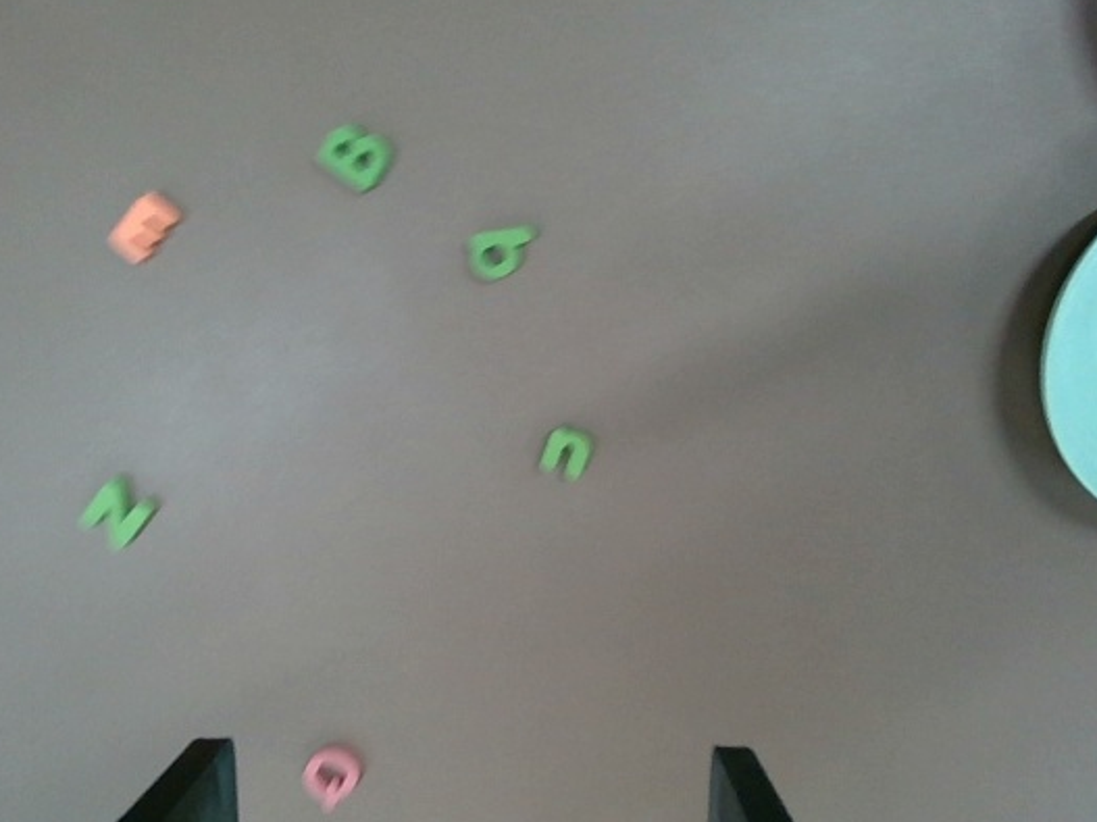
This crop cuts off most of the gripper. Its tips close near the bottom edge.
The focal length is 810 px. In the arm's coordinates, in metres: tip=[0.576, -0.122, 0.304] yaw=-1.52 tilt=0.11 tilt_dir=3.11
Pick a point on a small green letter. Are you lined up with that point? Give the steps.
Small green letter: at (354, 155)
Spot straight below the gripper: (511, 486)
Error right in the picture ≈ -0.075 m
Error up in the picture ≈ 0.178 m
Picture right, in the arm's axes = (cos(yaw), sin(yaw)) = (cos(-1.52), sin(-1.52)) = (0.051, -0.999)
Picture up, in the arm's axes = (-sin(yaw), cos(yaw)) = (0.999, 0.051)
Move = error right * picture right + error up * picture up = -0.075 * (0.051, -0.999) + 0.178 * (0.999, 0.051) = (0.174, 0.084) m
New position = tip + move = (0.576, -0.122) + (0.174, 0.084) = (0.750, -0.038) m
Distance to move = sqrt(0.174^2 + 0.084^2) = 0.193 m
Lined up (within 0.02 m)? 0.193 >= 0.02, so no
